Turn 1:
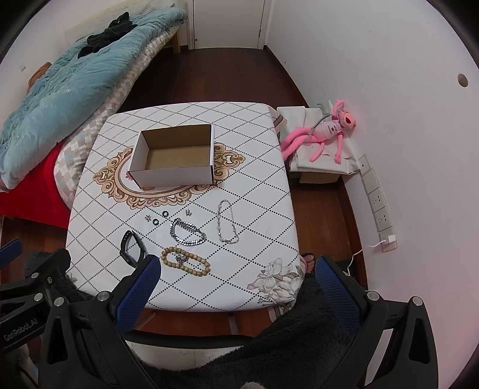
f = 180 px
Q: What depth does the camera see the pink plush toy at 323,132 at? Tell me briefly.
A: 30.6 inches from the camera.
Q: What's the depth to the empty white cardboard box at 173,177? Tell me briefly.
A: Approximately 14.2 inches.
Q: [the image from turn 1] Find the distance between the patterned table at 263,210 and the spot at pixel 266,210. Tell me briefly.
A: About 0.2 inches, straight-line.
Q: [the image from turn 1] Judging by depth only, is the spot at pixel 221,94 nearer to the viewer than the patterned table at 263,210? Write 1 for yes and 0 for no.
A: 0
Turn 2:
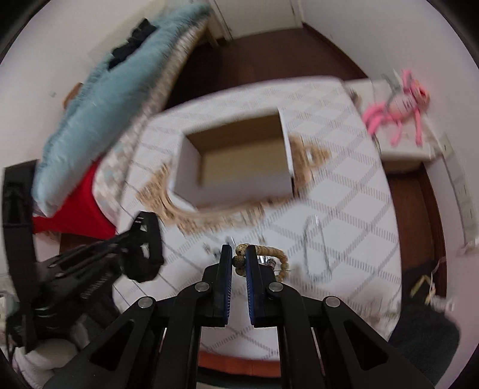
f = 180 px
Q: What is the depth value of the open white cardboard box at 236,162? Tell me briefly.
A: It's 12.9 inches away.
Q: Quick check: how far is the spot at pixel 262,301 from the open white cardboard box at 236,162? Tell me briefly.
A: They're about 11.2 inches apart.
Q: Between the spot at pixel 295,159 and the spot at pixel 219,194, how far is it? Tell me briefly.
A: Straight line: 5.6 inches.
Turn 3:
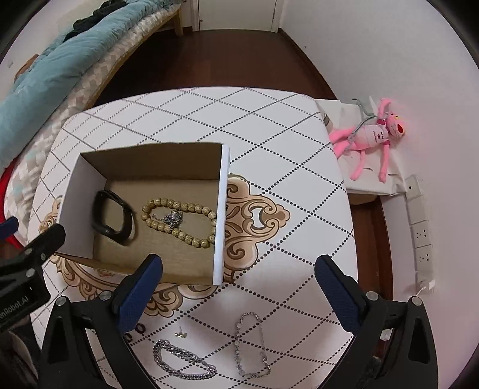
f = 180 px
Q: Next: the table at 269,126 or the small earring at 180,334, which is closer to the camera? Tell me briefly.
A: Pretty sure it's the small earring.
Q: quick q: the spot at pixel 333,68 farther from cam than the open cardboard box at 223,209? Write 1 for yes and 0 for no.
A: 1
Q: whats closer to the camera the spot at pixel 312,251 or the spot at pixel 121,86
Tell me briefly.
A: The spot at pixel 312,251, it seems.
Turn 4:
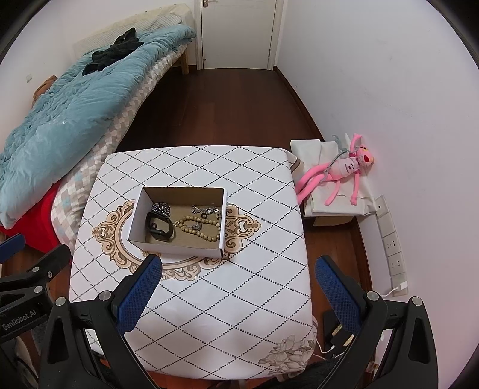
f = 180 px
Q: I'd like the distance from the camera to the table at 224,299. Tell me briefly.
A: Roughly 12.4 inches from the viewpoint.
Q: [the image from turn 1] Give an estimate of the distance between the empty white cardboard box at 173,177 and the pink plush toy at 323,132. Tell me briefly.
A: It's about 29.3 inches.
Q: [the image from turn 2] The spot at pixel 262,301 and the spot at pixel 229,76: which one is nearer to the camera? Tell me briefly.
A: The spot at pixel 262,301, it seems.
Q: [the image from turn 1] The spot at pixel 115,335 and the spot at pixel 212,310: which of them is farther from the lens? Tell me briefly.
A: The spot at pixel 212,310, I'd say.
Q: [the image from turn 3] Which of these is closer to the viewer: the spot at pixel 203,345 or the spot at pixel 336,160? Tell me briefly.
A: The spot at pixel 203,345, I think.
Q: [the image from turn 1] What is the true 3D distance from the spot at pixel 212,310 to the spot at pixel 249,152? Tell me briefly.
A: 14.5 inches
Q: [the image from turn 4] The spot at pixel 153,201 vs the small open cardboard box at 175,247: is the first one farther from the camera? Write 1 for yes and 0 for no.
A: 1
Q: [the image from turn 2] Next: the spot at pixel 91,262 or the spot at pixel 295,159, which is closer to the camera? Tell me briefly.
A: The spot at pixel 91,262 sits closer.
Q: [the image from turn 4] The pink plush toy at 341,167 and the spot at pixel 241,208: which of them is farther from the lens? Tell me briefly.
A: That's the pink plush toy at 341,167.
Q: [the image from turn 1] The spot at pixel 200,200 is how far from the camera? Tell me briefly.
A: Its depth is about 15.2 inches.
